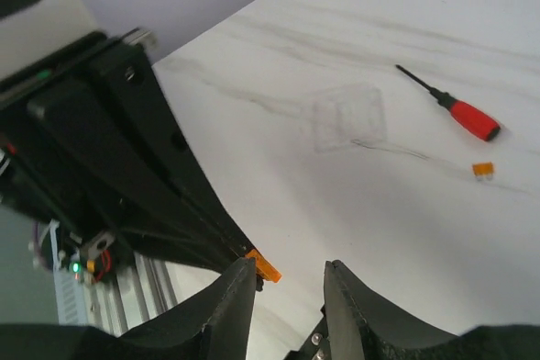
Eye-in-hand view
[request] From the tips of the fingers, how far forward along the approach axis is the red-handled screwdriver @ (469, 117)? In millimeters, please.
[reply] 250 millimeters
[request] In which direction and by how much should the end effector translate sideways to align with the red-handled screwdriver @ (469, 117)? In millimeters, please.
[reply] 191 millimeters to the right
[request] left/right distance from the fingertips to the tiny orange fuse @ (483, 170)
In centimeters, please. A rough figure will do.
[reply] 20 centimeters to the right
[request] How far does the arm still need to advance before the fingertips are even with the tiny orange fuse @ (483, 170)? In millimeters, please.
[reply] 197 millimeters
